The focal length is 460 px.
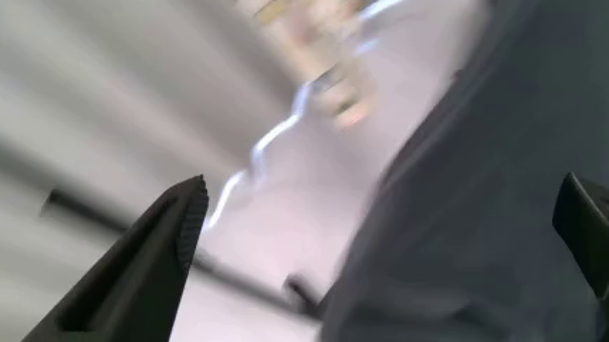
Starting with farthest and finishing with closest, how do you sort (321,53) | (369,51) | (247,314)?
(369,51) → (247,314) → (321,53)

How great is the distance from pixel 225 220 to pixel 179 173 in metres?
0.211

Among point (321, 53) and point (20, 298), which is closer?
point (321, 53)

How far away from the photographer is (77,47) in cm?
110.6

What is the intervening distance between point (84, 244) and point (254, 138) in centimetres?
58.2

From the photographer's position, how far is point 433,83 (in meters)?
1.328

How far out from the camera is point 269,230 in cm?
137.3

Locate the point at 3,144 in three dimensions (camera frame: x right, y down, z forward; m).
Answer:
(-0.679, -0.059, 1.107)

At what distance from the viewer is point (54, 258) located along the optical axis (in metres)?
1.292

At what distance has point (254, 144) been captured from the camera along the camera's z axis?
152.5 cm

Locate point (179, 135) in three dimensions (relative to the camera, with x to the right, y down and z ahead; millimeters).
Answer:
(-349, -97, 1351)

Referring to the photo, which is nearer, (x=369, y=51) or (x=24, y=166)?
(x=24, y=166)

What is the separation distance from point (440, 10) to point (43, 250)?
1.343 metres

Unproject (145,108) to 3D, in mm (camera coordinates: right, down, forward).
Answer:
(-412, -161, 1260)

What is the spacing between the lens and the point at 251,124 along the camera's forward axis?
1487 millimetres

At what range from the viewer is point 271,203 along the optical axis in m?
1.416

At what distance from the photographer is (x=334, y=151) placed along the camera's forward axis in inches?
54.79

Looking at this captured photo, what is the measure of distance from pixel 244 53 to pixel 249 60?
0.026m

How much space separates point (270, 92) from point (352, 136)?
304mm

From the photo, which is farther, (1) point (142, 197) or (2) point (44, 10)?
(1) point (142, 197)

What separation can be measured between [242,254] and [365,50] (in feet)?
2.516

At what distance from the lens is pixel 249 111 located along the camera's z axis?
1461 mm

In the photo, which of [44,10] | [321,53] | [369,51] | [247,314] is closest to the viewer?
[321,53]
